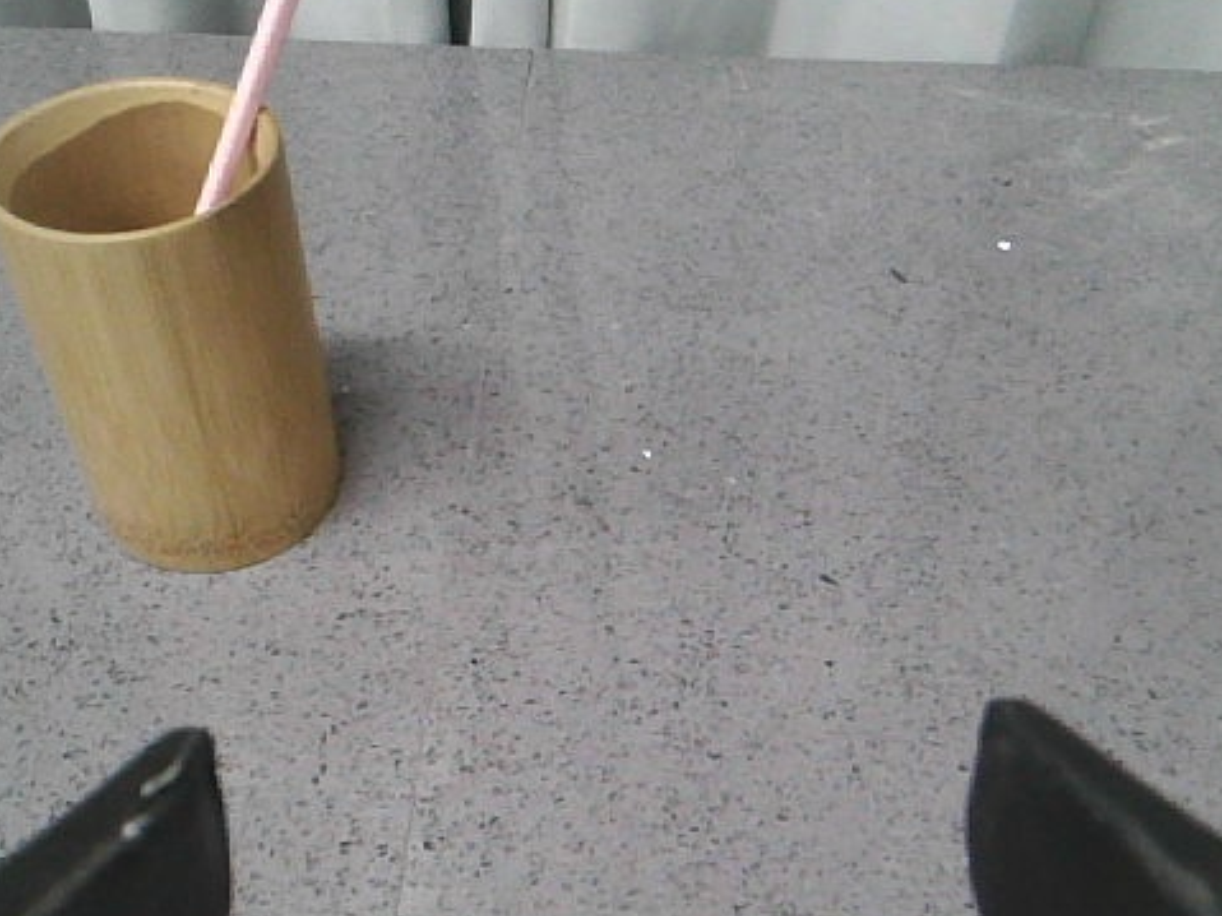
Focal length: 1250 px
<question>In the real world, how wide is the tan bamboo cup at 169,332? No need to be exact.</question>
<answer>about 8 cm</answer>
